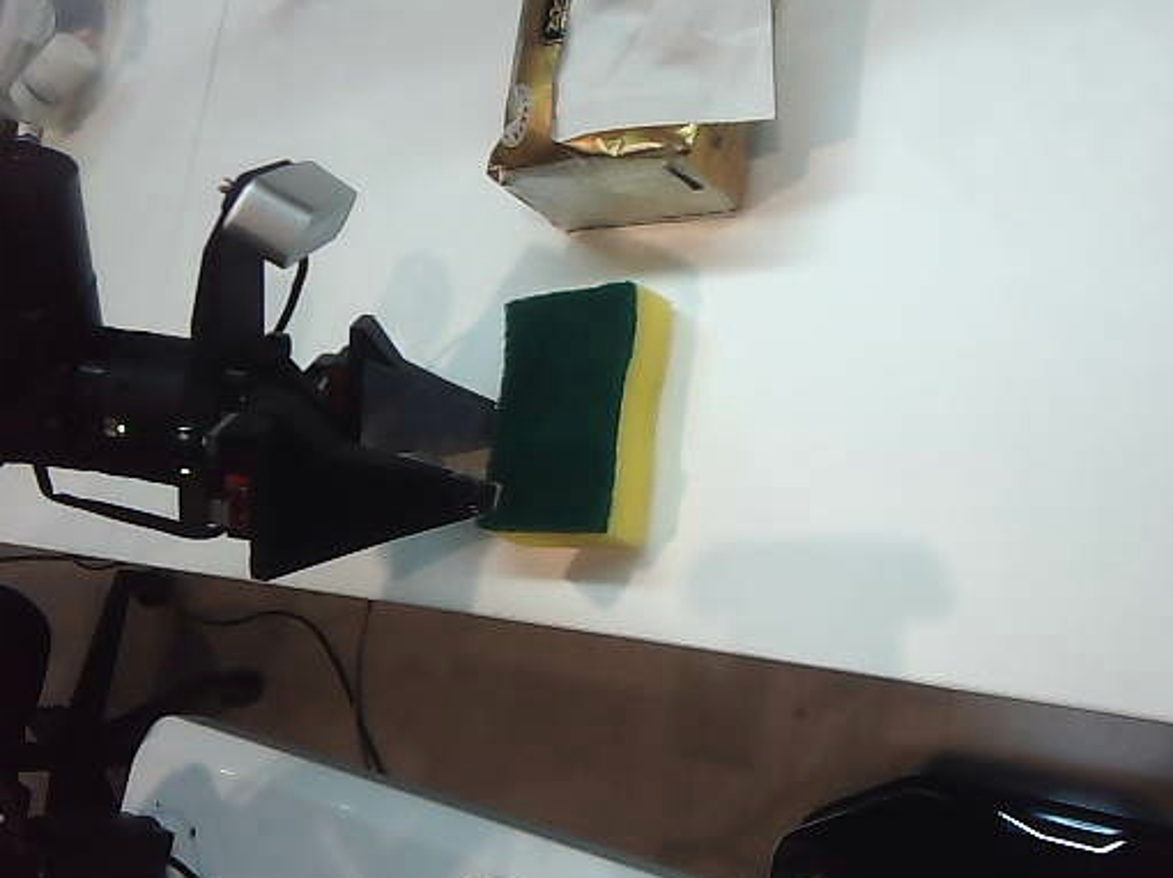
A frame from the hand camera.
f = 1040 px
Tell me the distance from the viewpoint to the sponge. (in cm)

42.3 centimetres

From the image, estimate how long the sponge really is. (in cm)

10.6 centimetres

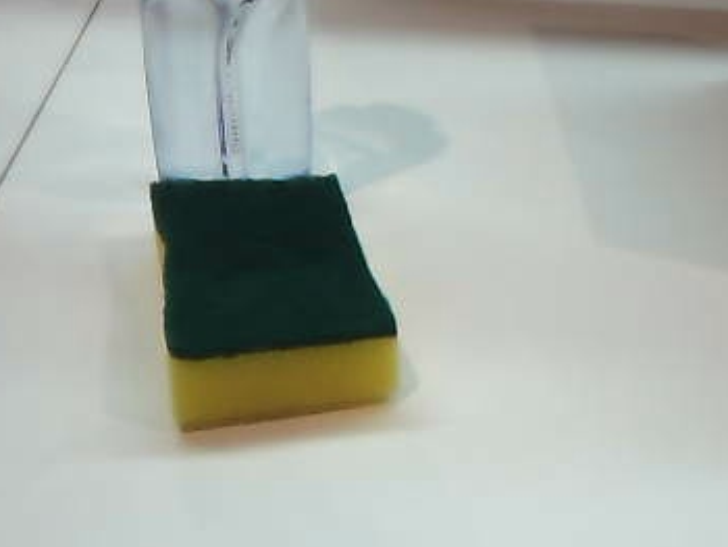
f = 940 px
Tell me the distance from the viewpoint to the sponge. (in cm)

29.2 centimetres

